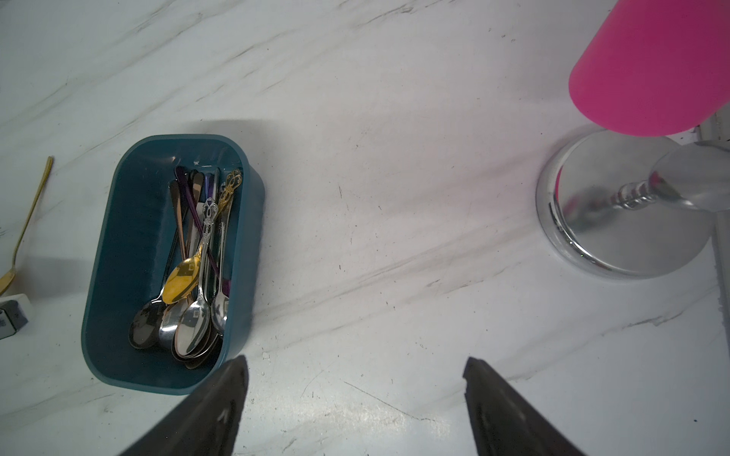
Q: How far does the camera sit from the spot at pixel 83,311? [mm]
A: about 338 mm
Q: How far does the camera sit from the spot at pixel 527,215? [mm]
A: about 283 mm
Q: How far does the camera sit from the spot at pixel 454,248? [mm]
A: about 288 mm
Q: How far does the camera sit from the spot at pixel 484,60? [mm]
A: about 319 mm
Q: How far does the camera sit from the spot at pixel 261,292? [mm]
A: about 310 mm
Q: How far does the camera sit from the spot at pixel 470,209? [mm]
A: about 292 mm
